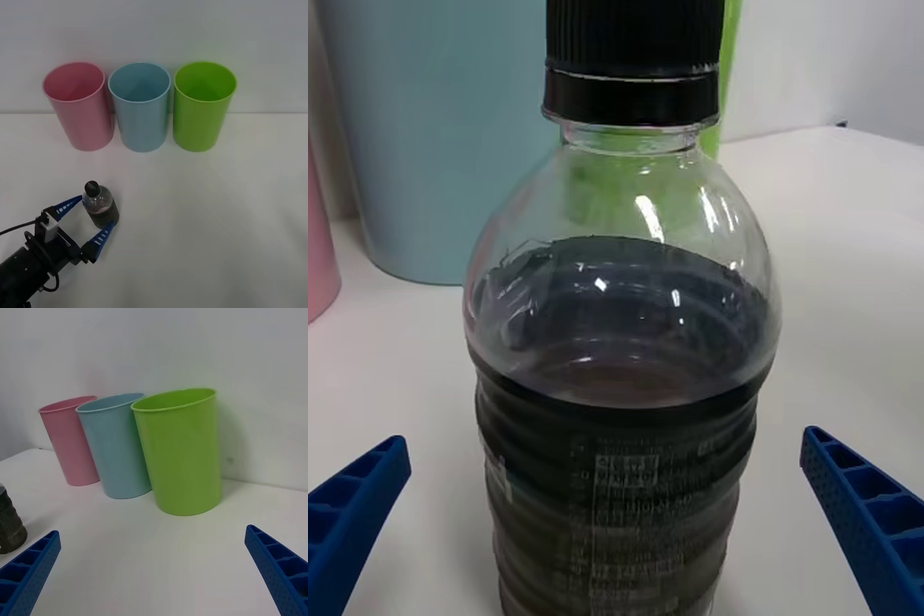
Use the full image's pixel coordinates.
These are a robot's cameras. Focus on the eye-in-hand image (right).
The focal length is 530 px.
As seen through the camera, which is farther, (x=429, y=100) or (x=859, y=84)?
(x=859, y=84)

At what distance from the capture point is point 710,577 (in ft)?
0.461

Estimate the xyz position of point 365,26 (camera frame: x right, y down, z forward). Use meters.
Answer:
(-0.134, -0.151, 0.276)

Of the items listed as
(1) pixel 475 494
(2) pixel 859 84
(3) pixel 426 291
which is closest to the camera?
(1) pixel 475 494

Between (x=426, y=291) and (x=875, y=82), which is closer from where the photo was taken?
(x=426, y=291)

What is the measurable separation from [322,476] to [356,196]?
210mm

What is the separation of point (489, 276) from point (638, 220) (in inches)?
1.29

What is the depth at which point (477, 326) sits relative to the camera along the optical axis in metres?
0.106

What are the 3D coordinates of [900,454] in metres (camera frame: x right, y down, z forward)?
(0.129, 0.067, 0.240)

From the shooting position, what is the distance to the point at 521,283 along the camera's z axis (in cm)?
9.8

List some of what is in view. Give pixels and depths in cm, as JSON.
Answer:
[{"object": "bottle", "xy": [626, 364], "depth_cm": 9.2}]

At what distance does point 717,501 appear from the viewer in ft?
0.389

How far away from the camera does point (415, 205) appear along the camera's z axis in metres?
0.330

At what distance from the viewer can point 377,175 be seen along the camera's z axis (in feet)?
1.075

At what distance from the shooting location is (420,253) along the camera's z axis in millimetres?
349

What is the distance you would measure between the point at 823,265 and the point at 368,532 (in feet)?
1.195

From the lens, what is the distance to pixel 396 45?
0.279 m

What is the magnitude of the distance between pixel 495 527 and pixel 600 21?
120mm
